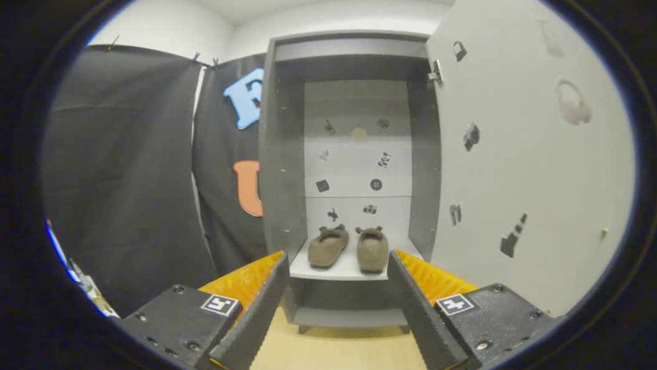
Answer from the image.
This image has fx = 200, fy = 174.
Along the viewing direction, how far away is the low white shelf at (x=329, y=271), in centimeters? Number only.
45.1
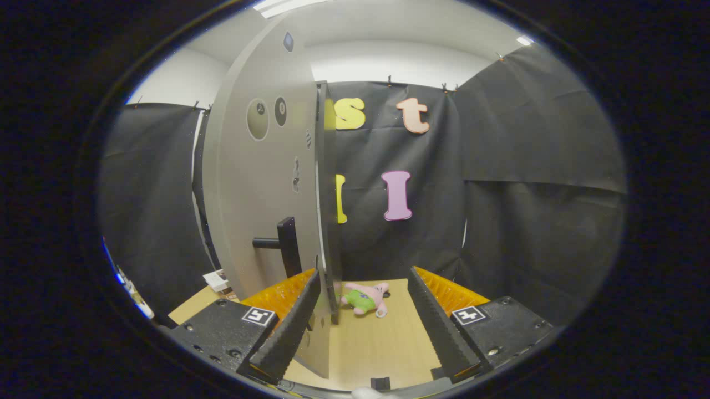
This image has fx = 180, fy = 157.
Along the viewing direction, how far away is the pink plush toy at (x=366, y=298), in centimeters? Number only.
69.1
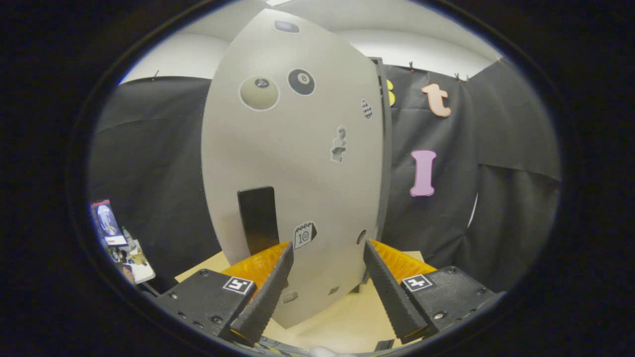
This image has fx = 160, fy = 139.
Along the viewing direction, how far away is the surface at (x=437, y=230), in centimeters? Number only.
93.4
